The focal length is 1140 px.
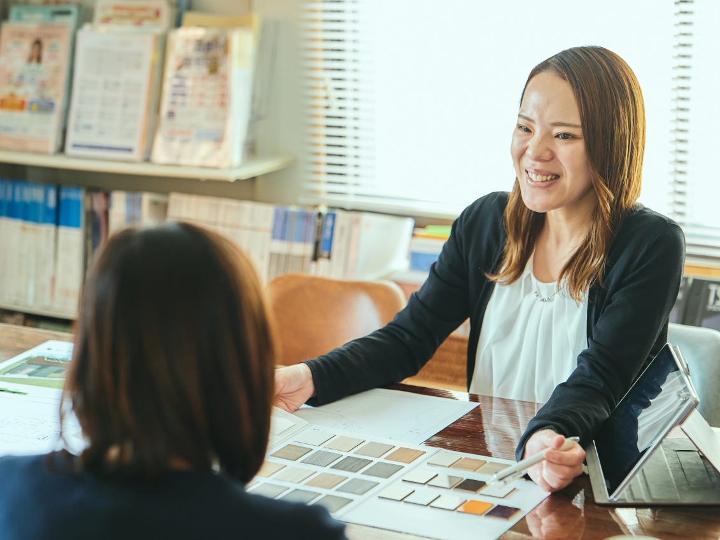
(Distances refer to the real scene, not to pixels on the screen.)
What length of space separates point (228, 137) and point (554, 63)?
1533 millimetres

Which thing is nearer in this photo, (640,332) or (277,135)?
(640,332)

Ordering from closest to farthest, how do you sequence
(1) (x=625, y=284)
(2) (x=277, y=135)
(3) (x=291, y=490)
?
(3) (x=291, y=490), (1) (x=625, y=284), (2) (x=277, y=135)

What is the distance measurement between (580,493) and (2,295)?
2.67 meters

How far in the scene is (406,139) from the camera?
11.2 feet

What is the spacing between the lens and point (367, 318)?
8.53ft

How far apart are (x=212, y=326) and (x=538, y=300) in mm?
1228

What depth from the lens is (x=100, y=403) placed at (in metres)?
0.96

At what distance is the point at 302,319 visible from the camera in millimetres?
2664

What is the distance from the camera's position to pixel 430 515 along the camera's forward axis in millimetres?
1505

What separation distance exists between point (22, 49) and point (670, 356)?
2698mm

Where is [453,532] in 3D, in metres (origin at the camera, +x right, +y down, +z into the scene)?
(0.12, 0.34, 1.45)

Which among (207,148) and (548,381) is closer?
(548,381)

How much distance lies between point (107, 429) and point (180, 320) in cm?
11

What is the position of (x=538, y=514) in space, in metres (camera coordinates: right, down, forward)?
(0.24, 0.32, 1.51)

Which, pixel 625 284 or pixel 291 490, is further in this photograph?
pixel 625 284

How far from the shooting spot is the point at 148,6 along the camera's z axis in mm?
3531

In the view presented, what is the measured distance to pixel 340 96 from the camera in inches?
137

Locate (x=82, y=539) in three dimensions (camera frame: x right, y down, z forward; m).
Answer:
(-0.23, 0.22, 0.93)

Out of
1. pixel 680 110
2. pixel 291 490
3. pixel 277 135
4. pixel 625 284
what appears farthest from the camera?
pixel 277 135

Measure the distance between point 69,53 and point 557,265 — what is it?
82.9 inches

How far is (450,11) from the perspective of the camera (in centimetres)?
326

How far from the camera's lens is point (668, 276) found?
1.90m
